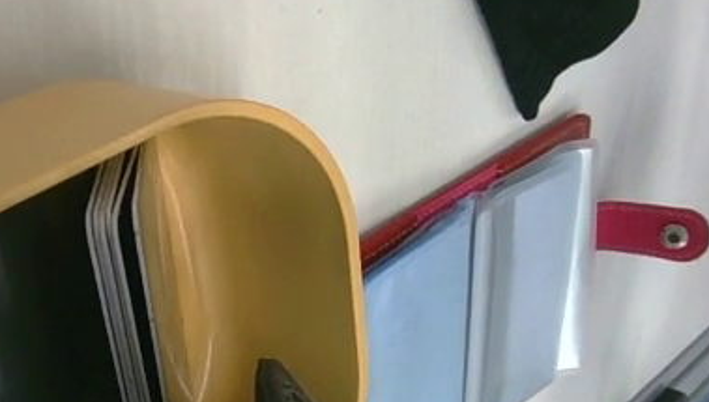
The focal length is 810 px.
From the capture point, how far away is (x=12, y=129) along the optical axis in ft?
0.38

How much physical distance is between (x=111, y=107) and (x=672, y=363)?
1.486 ft

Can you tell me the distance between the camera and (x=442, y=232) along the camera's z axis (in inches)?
9.38

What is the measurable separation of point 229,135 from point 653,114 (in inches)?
10.88

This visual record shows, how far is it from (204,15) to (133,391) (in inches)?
3.13

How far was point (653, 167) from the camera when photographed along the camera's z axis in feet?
1.27

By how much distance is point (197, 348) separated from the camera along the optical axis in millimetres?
166

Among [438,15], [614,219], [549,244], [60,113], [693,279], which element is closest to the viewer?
[60,113]

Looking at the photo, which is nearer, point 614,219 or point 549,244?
point 549,244

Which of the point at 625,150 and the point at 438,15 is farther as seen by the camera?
the point at 625,150

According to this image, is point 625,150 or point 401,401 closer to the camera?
point 401,401

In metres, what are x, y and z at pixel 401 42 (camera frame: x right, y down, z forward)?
(0.011, -0.041, 0.221)

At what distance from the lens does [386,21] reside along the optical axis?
0.21m

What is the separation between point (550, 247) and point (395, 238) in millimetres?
83

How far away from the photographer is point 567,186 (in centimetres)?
29.3

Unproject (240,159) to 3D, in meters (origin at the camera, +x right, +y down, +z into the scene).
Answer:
(-0.021, -0.007, 0.147)

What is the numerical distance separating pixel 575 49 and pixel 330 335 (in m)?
0.15

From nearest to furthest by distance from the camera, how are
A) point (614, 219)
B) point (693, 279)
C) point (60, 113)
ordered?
point (60, 113), point (614, 219), point (693, 279)

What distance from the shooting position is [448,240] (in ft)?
0.79

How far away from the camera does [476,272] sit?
0.861 ft

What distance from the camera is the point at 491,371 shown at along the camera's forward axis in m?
0.29

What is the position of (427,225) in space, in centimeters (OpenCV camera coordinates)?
(2.0, 0.7, 24.3)

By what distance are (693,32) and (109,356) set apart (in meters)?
0.33
